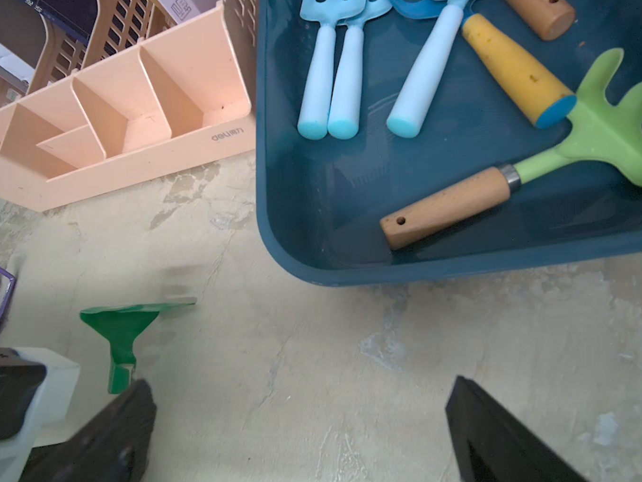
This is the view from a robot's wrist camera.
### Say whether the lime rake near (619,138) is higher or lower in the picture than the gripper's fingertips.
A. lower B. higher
B

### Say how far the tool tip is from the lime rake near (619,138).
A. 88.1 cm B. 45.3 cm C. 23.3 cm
C

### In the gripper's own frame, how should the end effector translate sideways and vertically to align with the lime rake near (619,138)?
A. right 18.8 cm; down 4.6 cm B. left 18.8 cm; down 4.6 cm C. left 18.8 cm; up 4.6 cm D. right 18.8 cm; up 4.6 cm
D

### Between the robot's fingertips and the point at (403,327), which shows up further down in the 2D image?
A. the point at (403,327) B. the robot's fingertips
B

